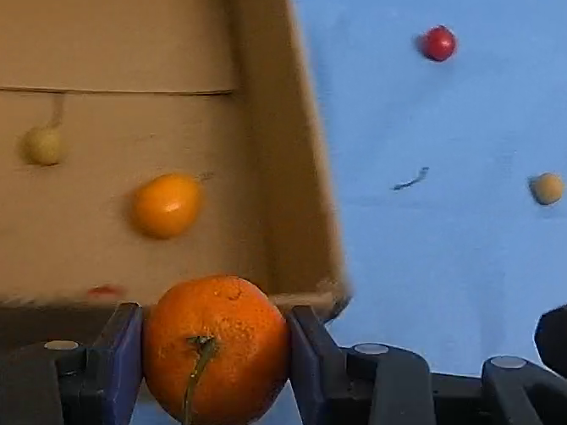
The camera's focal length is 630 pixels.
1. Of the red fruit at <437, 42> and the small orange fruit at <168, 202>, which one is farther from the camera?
the red fruit
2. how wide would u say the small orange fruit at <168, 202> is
4.0 cm
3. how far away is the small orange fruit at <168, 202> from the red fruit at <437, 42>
31.7 cm
